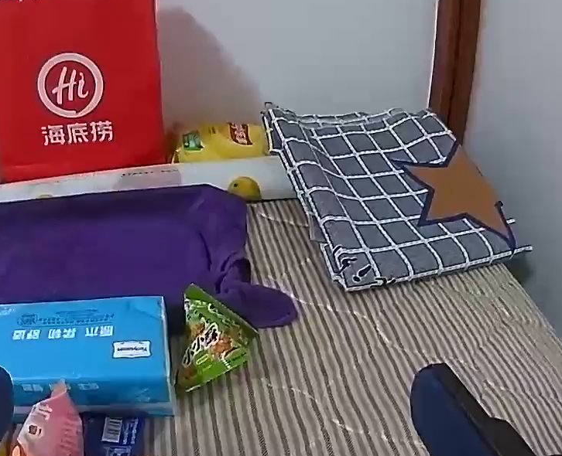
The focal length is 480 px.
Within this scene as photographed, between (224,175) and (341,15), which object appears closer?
(224,175)

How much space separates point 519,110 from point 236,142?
413 mm

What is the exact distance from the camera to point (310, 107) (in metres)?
0.75

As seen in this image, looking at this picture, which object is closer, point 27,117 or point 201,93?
point 27,117

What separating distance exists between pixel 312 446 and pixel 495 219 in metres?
0.37

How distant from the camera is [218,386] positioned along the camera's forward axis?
0.36 meters

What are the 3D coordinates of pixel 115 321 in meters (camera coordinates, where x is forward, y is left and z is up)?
(0.333, 0.121, -0.070)

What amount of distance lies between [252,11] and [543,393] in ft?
1.99

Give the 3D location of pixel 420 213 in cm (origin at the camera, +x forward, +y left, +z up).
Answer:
(55.1, -16.7, 1.7)

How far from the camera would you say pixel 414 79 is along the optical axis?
0.76 metres

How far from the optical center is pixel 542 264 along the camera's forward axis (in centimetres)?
59.2

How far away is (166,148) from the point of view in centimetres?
61.5

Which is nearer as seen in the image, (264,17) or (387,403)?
(387,403)

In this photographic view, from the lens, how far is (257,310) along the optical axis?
0.42 meters

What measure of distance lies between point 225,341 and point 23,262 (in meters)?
0.27

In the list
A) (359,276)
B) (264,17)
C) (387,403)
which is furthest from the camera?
(264,17)

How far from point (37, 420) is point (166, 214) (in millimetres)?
329

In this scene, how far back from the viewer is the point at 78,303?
347mm

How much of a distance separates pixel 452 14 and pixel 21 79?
63.9 centimetres

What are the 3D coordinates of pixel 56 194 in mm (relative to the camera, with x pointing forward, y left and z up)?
(527, 269, 41)

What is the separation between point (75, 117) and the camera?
54.5 cm

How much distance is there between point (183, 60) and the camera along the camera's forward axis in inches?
25.98

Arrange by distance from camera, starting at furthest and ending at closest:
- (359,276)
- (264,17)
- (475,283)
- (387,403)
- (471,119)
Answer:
(471,119) → (264,17) → (475,283) → (359,276) → (387,403)
